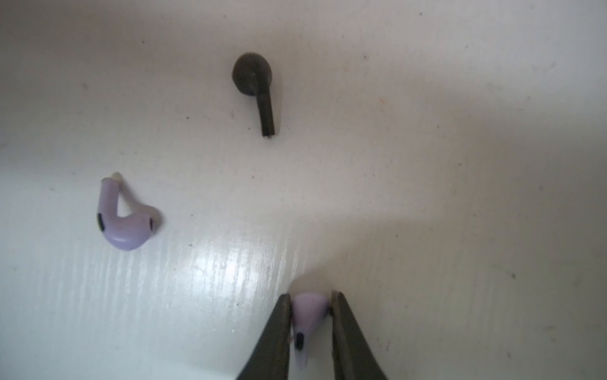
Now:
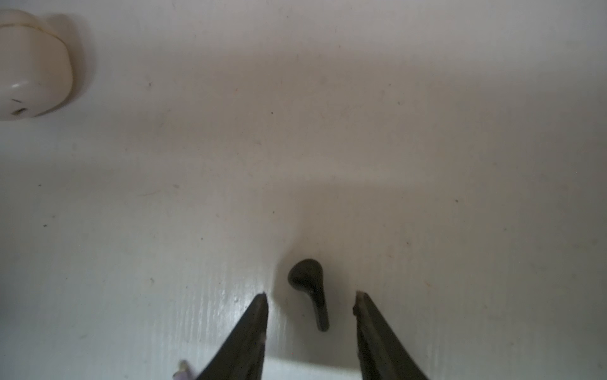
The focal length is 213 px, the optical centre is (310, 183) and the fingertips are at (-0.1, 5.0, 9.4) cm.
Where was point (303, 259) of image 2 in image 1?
[249, 51]
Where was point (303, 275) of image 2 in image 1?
[251, 69]
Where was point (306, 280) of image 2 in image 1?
[253, 77]
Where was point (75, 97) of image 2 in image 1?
out of view
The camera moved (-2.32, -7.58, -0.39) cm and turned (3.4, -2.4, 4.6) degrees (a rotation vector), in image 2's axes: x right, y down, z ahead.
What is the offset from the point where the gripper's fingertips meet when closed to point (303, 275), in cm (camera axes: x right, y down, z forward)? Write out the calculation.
Same point in image 1: (251, 69)
Lens distortion: small
With the camera's turn undone = (251, 69) rotated by (-3.4, 2.4, -4.6) degrees = (254, 90)
Parallax in y = 90 - 275 = -185 px
Pixels from centre = 90 - 183 = -93 px
Depth = (focal length * move down - pixels from centre * move ahead) / parallax = (213 * (-7.58) - (-93) * (-0.39)) / (-185) = (-1614.54 - 36.27) / (-185) = -1650.81 / (-185) = 8.9 cm
Right of the camera ~ -0.3 cm
Down from the camera ~ 3.6 cm
Offset = (right, down, depth) - fingertips = (-0.3, 3.6, 8.9) - (-0.1, 5.0, 9.4) = (-0.2, -1.4, -0.5) cm
Between the fingers? maybe
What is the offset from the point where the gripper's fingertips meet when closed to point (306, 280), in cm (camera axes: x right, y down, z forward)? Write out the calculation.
Same point in image 1: (253, 77)
Lens distortion: small
With the camera's turn undone = (253, 77) rotated by (-3.4, 2.4, -4.6) degrees = (256, 98)
Parallax in y = 98 - 280 = -182 px
Pixels from centre = 98 - 183 = -85 px
Depth = (focal length * move down - pixels from centre * move ahead) / parallax = (213 * (-7.58) - (-85) * (-0.39)) / (-182) = (-1614.54 - 33.15) / (-182) = -1647.69 / (-182) = 9.1 cm
Right of the camera ~ -0.2 cm
Down from the camera ~ 3.8 cm
Offset = (right, down, depth) - fingertips = (-0.2, 3.8, 9.1) - (-0.1, 5.0, 9.4) = (-0.1, -1.2, -0.3) cm
Between the fingers? maybe
